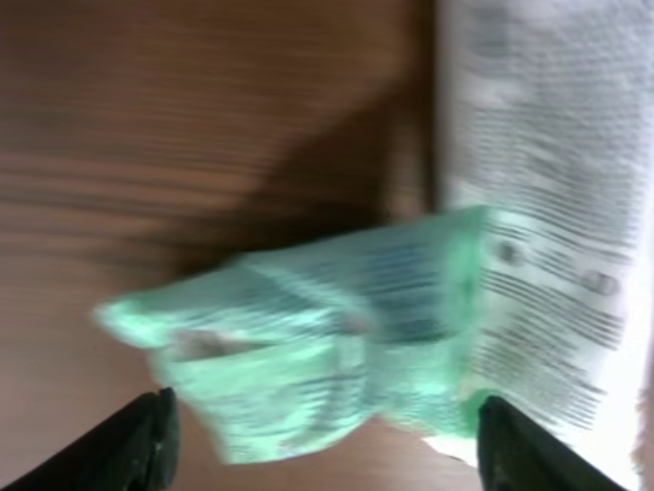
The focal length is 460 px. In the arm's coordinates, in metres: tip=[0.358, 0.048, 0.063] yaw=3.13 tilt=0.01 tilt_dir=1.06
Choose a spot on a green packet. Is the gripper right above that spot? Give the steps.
Green packet: at (306, 340)
Where the gripper would land: (317, 316)
Error right in the picture ≈ -0.003 m
Error up in the picture ≈ -0.008 m
Picture right, in the arm's axes = (cos(yaw), sin(yaw)) = (cos(3.13), sin(3.13)) = (-1.000, 0.012)
Picture up, in the arm's axes = (-sin(yaw), cos(yaw)) = (-0.012, -1.000)
Move = error right · picture right + error up · picture up = -0.003 · (-1.000, 0.012) + (-0.008) · (-0.012, -1.000) = (0.003, 0.008) m
Goal = tip + move = (0.358, 0.048) + (0.003, 0.008) = (0.361, 0.056) m
Length of the move = √(0.003² + 0.008²) = 0.009 m
Lined up (within 0.02 m)? 0.009 < 0.02, so yes
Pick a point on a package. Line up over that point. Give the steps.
Package: at (569, 78)
Where the gripper would land: (317, 316)
Error right in the picture ≈ 0.050 m
Error up in the picture ≈ 0.066 m
Picture right, in the arm's axes = (cos(yaw), sin(yaw)) = (cos(3.13), sin(3.13)) = (-1.000, 0.012)
Picture up, in the arm's axes = (-sin(yaw), cos(yaw)) = (-0.012, -1.000)
Move = error right · picture right + error up · picture up = 0.050 · (-1.000, 0.012) + 0.066 · (-0.012, -1.000) = (-0.051, -0.065) m
Goal = tip + move = (0.358, 0.048) + (-0.051, -0.065) = (0.307, -0.017) m
Length of the move = √((-0.051)² + (-0.065)²) = 0.083 m
Lined up before the move (within 0.02 m)? 0.083 ≥ 0.02, so no
